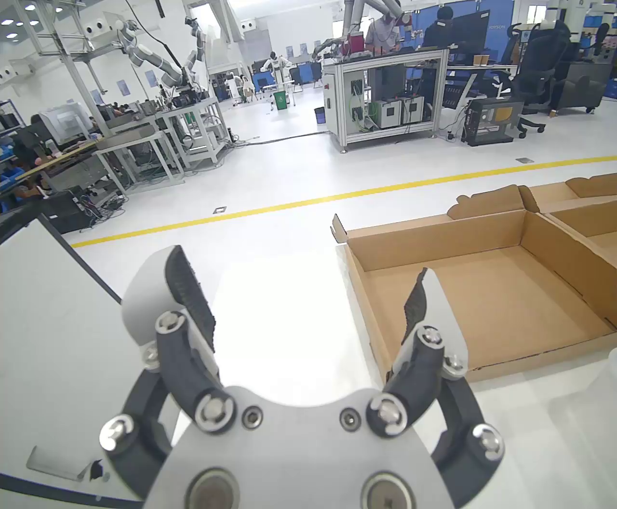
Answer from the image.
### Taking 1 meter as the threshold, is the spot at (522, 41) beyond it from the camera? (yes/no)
yes

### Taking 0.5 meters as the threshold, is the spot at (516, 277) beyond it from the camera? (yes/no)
no

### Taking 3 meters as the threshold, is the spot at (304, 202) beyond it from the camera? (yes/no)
no

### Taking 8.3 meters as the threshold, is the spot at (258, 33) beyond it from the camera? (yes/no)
no

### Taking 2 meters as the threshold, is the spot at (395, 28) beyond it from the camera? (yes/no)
yes

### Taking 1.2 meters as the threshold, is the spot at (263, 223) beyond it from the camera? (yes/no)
yes

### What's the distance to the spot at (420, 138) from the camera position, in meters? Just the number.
2.75

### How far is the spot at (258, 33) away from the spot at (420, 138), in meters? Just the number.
5.34

